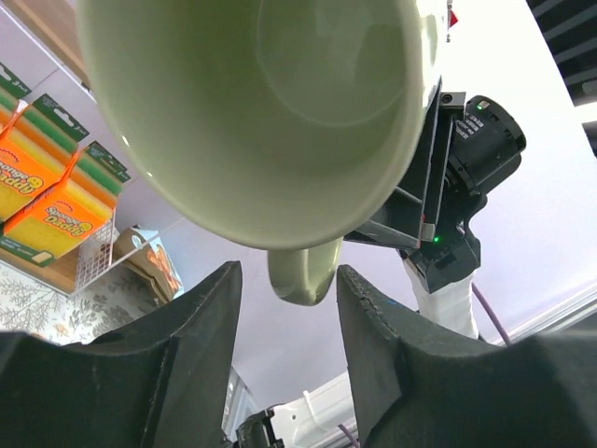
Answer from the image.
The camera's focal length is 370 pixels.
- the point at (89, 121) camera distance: 49.5 cm
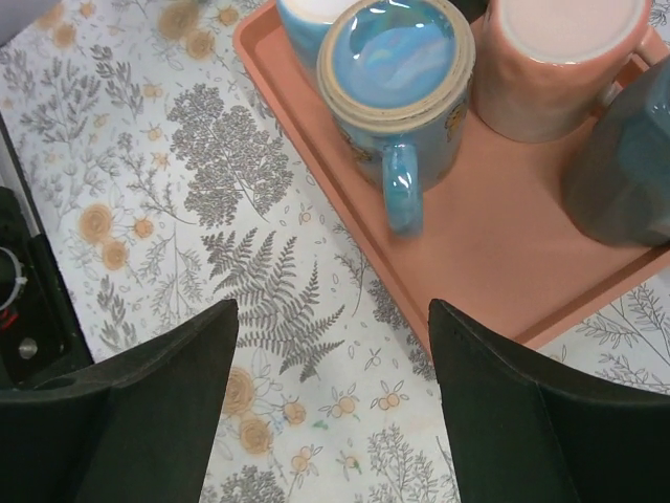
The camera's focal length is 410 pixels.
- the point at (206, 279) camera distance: 36.5 cm
